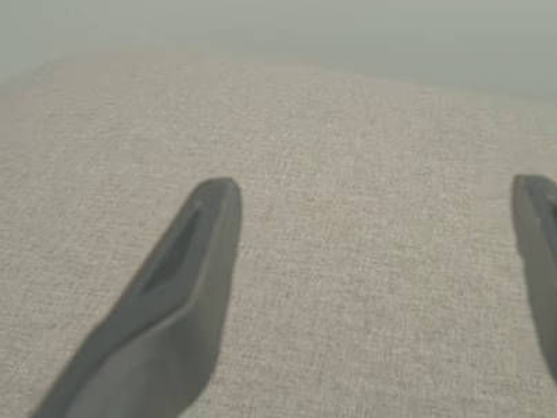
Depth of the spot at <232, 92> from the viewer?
About 43.5 cm.

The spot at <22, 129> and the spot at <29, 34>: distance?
About 46.8 cm.

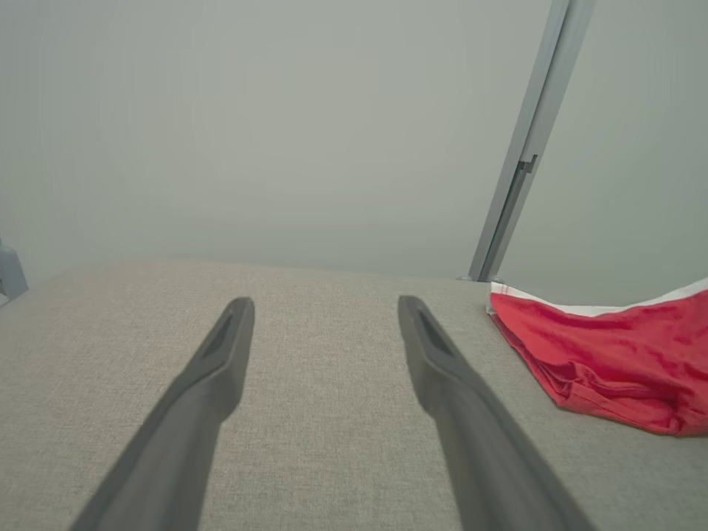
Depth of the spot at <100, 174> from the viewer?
About 61.0 cm.

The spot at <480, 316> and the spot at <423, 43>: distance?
About 46.0 cm.

